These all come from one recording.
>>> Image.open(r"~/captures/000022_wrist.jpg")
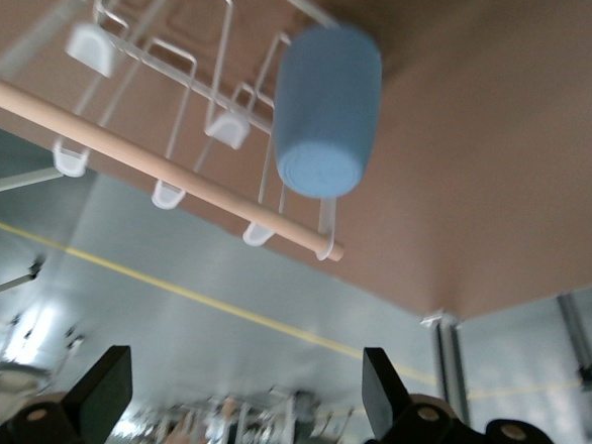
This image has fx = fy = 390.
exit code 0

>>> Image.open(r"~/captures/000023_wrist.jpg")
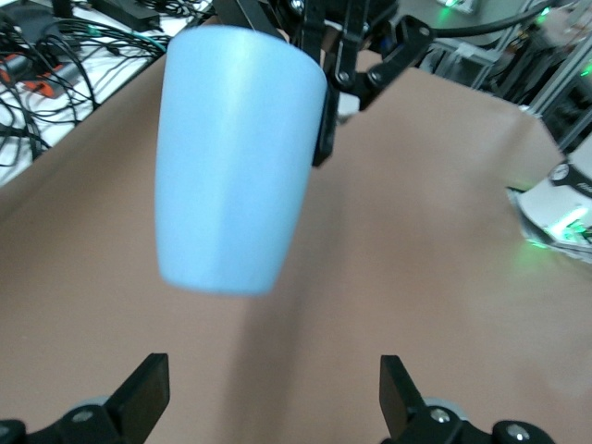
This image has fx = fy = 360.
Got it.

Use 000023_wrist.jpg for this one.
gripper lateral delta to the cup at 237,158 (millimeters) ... 13 left
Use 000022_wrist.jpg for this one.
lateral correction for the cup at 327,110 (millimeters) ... 43 right
